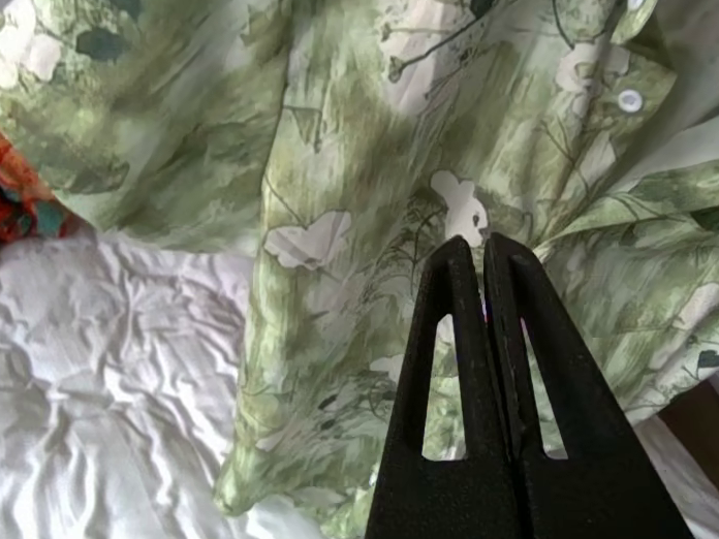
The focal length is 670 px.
Input: How far back from the lens is the surface at [215, 455], in m? Answer in JSON.
Output: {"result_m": 0.715}
Input: Tell me how far it is between the surface at [367, 29] and the surface at [377, 88]. (Unit: m) Answer in JSON.
Output: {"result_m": 0.022}
Input: Which would the camera see as farther away: the surface at [299, 538] or the surface at [377, 88]? Answer in JSON.
Output: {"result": "surface at [299, 538]"}
Input: Can you see whether the surface at [499, 122] or the surface at [288, 514] is farther from the camera? Answer in JSON.
Output: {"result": "surface at [288, 514]"}
Input: Measure the surface at [499, 122] to the surface at [299, 538], straight line. (Unit: m) Answer in JSON.
Output: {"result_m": 0.516}
Input: Please compute the straight-line distance between the surface at [215, 455] and the surface at [661, 187]. (Unit: m) Answer in JSON.
Output: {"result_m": 0.547}
Input: From where the camera sits, does the surface at [367, 29] lie nearer than the surface at [661, 187]? Answer in JSON.
Output: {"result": true}
